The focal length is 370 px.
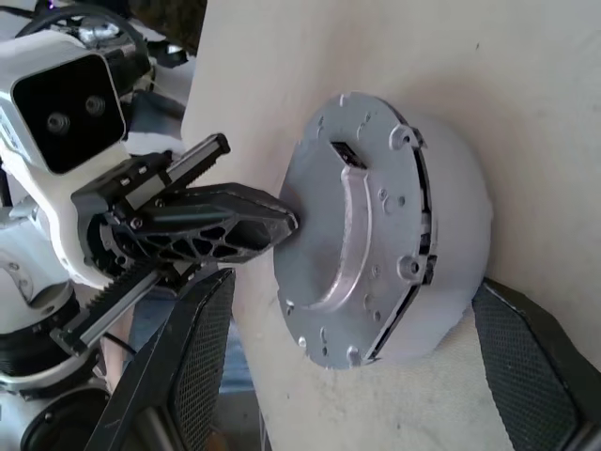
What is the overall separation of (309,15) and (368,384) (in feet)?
0.711

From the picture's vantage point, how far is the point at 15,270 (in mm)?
210

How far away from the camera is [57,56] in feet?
0.426

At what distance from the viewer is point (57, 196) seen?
145mm

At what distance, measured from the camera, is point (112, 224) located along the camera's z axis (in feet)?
0.480

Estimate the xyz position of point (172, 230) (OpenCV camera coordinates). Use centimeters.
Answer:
(-4.3, 0.0, 13.2)

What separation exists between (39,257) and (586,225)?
0.243 metres

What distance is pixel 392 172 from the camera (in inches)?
3.72

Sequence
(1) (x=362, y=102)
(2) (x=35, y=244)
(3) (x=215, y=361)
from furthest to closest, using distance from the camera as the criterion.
(2) (x=35, y=244)
(1) (x=362, y=102)
(3) (x=215, y=361)

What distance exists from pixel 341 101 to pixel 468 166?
0.146 ft

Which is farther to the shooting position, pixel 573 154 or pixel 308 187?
pixel 308 187

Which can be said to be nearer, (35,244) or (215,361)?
(215,361)

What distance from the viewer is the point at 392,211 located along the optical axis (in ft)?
0.306

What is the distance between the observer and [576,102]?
0.304 ft

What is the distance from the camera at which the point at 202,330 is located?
0.073 m

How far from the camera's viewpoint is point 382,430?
5.56 inches

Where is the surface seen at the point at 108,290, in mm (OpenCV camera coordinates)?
(-74, 24, 148)

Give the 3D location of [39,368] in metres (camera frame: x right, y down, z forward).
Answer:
(-0.167, 0.091, 0.244)

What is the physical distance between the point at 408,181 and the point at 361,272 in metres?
0.029

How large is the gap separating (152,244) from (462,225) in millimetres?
112

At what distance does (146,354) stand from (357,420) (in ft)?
0.386

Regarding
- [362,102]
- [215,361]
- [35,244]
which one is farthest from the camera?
[35,244]
